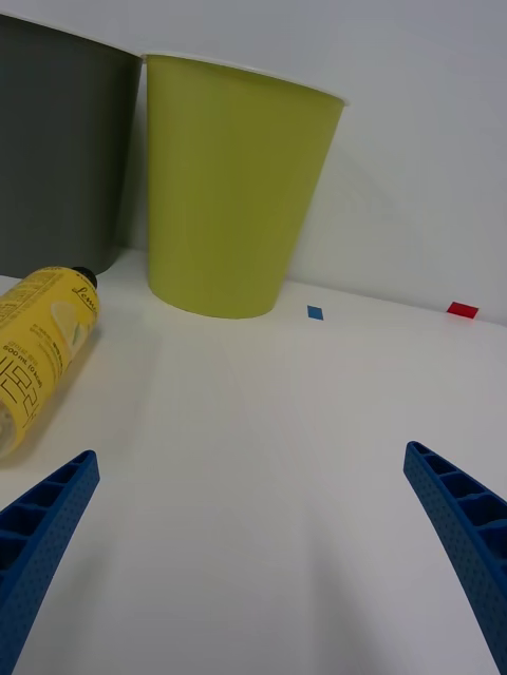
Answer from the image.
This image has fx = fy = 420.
Starting from the bottle, which way in the image do you go to reach the gray bin at (66,120): up or down?

up

With the light green bin at (231,179) as the goal, is the required motion of the gray bin at (66,120) to the left or to the right in the image?

right

In the robot's view, is the light green bin at (231,179) narrower than 0.1 m? Answer yes or no.

no

Would a person carrying the light green bin at (231,179) over to the bottle have to move it toward the right or the left side of the photo?

left

As seen in the frame, should the light green bin at (231,179) be carried up or down to reach the bottle?

down

